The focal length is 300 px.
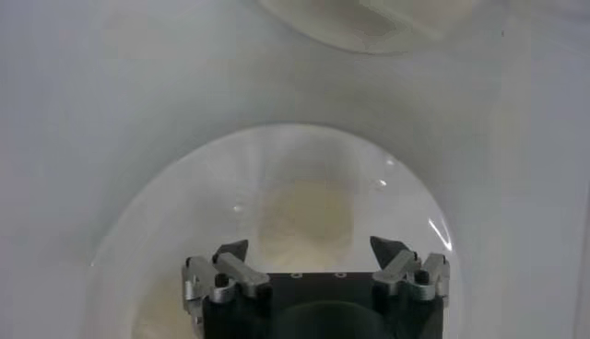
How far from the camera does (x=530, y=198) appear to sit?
0.329 meters

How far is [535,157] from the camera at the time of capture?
0.330m

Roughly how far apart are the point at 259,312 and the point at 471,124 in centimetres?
28.4

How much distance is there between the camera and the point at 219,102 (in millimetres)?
248

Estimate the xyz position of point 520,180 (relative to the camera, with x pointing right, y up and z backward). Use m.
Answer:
(0.241, -0.005, -0.325)

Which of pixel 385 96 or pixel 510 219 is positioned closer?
pixel 385 96

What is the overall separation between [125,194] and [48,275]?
78 millimetres

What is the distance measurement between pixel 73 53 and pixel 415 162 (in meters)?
0.299

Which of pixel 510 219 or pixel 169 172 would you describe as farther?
pixel 510 219

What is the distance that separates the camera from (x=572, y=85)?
1.120 feet

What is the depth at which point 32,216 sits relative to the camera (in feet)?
0.712

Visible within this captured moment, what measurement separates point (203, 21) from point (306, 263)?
21.9 centimetres

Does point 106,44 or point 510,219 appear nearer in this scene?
point 106,44

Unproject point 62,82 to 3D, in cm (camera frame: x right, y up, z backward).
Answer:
(-17.3, 6.8, -22.1)

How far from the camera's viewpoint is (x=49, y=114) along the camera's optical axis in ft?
0.719

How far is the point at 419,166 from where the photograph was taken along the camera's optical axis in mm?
294

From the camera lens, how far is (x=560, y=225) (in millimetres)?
341

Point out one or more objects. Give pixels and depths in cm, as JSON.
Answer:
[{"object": "plate", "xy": [185, 212], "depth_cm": 23.1}]
